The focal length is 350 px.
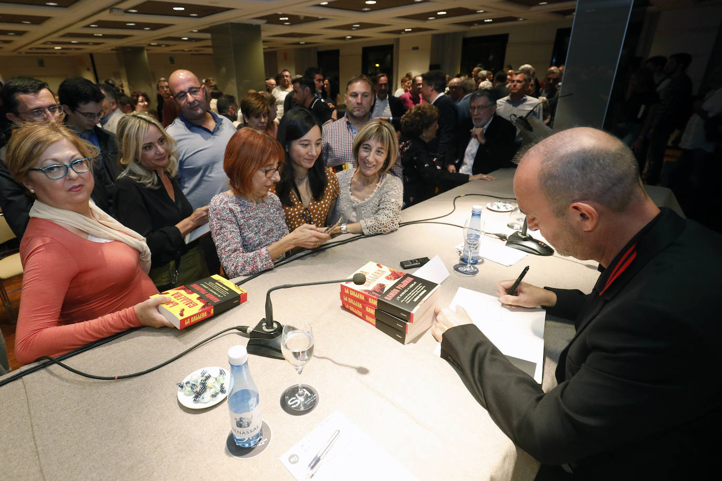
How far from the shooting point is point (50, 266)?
1.17m

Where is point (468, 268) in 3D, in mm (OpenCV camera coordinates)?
(509, 133, 1661)

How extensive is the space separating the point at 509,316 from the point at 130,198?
1932mm

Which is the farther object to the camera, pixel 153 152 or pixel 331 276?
pixel 153 152

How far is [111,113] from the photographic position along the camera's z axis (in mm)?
4047

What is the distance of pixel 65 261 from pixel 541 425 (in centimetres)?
152

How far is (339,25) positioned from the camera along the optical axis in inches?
344

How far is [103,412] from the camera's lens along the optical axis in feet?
3.05

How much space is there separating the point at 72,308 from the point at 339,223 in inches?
51.4

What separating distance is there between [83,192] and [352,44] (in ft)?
49.9

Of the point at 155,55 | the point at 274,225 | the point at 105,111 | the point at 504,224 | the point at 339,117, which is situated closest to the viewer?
the point at 274,225

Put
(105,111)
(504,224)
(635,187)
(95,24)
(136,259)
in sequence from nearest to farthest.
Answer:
(635,187)
(136,259)
(504,224)
(105,111)
(95,24)

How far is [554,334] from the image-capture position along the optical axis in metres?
1.25

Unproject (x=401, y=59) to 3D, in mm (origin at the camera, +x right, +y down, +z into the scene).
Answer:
(1479, -6662, 12969)

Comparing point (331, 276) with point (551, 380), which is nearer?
point (551, 380)

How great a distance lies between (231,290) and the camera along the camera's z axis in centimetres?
138

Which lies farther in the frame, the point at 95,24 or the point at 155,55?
the point at 155,55

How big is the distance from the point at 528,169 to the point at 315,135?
4.55ft

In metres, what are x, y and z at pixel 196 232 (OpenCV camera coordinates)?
(-1.00, -0.05, 2.15)

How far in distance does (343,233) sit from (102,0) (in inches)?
247

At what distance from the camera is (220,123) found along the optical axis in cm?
285

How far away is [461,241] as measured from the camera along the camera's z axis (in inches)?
77.8

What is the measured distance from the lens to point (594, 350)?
2.68ft
